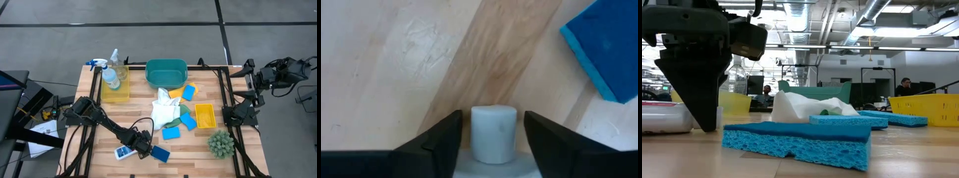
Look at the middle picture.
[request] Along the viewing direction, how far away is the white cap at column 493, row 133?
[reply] 8.9 cm
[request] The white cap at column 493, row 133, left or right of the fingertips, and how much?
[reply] Left: 0.3 cm
